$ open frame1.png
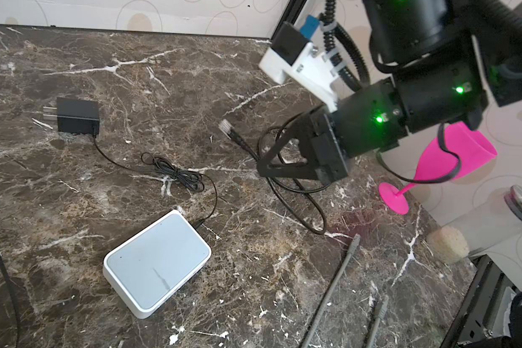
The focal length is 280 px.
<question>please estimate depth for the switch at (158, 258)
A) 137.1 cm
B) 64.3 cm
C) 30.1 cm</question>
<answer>C)</answer>
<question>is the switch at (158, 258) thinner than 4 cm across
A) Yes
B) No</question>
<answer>B)</answer>
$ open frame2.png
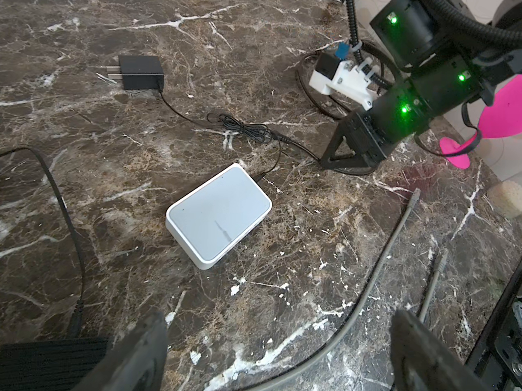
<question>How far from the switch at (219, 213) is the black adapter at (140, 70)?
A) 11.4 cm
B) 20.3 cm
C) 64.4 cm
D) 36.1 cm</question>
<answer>B)</answer>
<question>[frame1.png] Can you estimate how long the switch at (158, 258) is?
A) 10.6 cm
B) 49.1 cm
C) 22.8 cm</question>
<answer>A)</answer>
